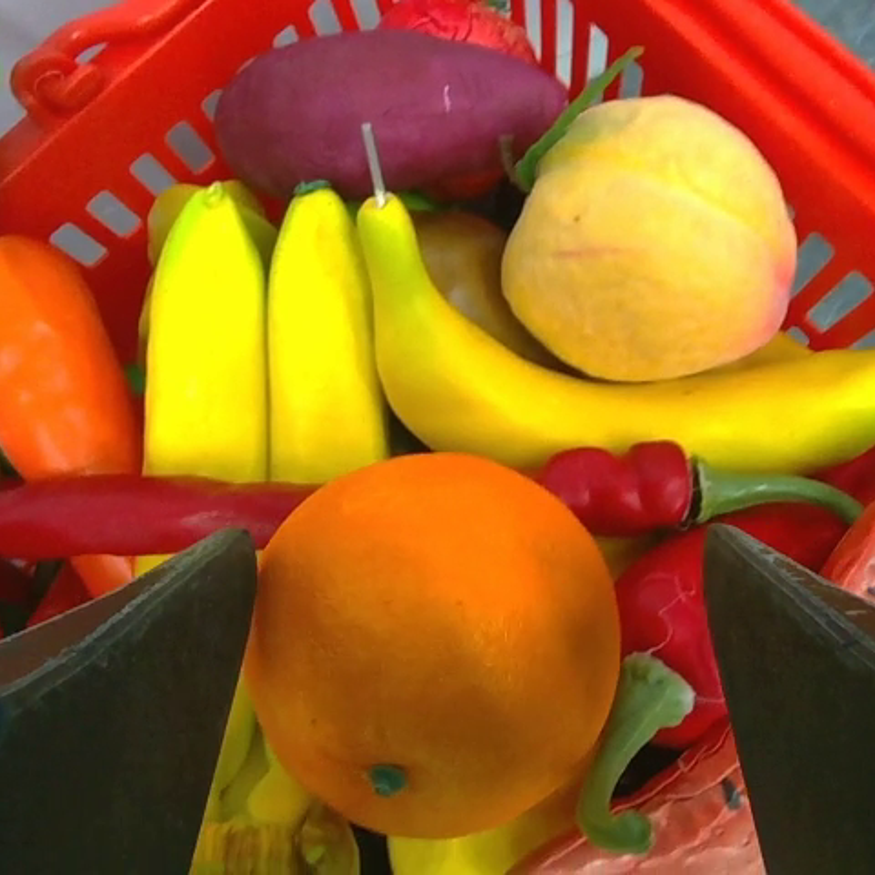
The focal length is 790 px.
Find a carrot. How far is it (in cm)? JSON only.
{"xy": [15, 305], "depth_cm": 21.6}
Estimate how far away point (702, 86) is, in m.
0.216
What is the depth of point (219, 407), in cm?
21.4
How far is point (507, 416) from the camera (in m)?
0.215
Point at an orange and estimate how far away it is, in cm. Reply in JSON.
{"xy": [432, 657], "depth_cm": 13.0}
